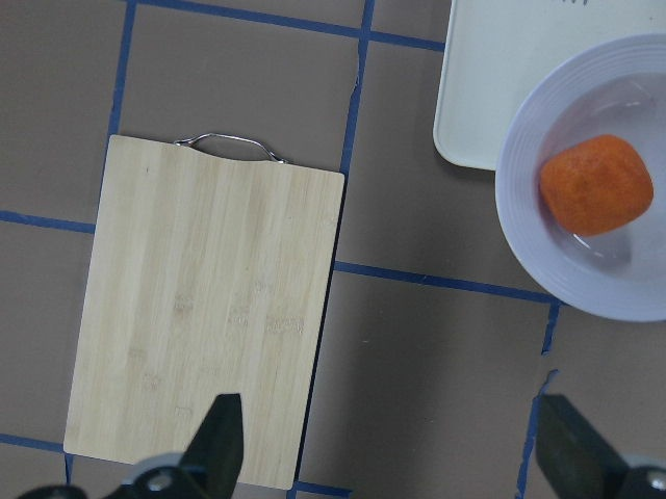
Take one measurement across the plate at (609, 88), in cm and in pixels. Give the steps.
True size ≈ 19.8 cm
Edges: (580, 53), (580, 309)
Apparent size = 309 - 53 = 256 px
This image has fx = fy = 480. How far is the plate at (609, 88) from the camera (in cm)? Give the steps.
Distance from the camera = focal length · true size / apparent size = 480 · 19.8 / 256 = 37.1 cm
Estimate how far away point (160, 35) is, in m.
0.49
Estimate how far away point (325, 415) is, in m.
0.51
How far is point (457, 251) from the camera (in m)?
0.50
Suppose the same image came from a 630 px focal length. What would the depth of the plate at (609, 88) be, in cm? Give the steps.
Distance from the camera = focal length · true size / apparent size = 630 · 19.8 / 256 = 48.7 cm
